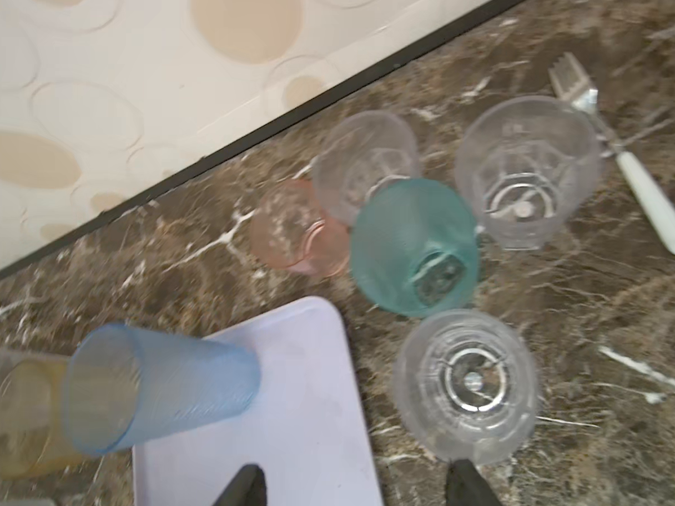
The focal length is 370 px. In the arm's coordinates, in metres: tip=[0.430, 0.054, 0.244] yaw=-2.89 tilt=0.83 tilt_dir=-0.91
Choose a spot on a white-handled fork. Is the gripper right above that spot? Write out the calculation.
White-handled fork: pixel (573, 84)
Where the gripper would land: (468, 412)
Gap right in the picture ≈ 0.108 m
Gap up in the picture ≈ 0.242 m
Picture right, in the arm's axes = (cos(yaw), sin(yaw)) = (cos(-2.89), sin(-2.89)) = (-0.969, -0.249)
Picture up, in the arm's axes = (-sin(yaw), cos(yaw)) = (0.249, -0.969)
Move = gap right * picture right + gap up * picture up = 0.108 * (-0.969, -0.249) + 0.242 * (0.249, -0.969) = (-0.044, -0.261) m
Target = tip + move = (0.430, 0.054) + (-0.044, -0.261) = (0.386, -0.207) m
Distance to move = sqrt((-0.044)^2 + (-0.261)^2) = 0.265 m
Lined up (within 0.02 m)? 0.265 >= 0.02, so no
